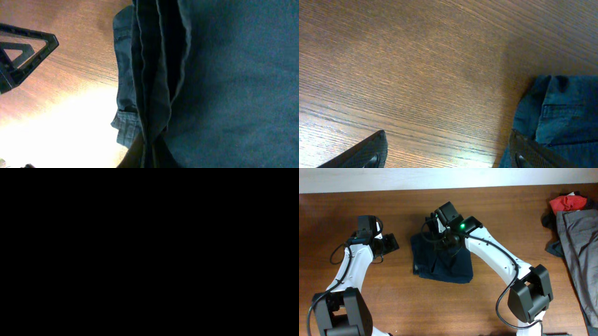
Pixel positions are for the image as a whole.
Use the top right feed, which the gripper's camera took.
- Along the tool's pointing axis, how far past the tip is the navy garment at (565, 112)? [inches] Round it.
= 4
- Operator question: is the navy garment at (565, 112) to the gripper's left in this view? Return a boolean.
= False
